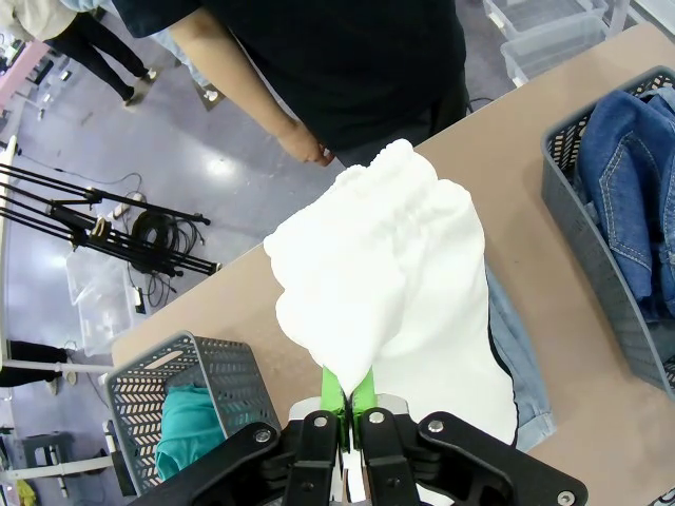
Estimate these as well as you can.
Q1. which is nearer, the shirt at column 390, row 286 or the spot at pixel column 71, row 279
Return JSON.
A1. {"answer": "shirt at column 390, row 286"}

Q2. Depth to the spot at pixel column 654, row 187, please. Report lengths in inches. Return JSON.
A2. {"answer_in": 10.4}

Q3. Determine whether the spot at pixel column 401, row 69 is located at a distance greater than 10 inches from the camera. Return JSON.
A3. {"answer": true}

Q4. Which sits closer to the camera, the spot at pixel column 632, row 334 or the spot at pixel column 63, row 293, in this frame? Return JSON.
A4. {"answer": "spot at pixel column 632, row 334"}

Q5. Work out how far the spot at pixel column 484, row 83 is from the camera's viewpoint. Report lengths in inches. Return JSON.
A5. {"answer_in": 55.1}

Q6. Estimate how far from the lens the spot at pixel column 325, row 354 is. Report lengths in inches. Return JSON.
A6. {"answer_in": 5.1}

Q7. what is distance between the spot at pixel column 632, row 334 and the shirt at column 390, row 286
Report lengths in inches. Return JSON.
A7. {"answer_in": 13.0}

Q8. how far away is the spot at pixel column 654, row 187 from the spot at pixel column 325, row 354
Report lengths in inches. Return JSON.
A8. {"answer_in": 13.6}

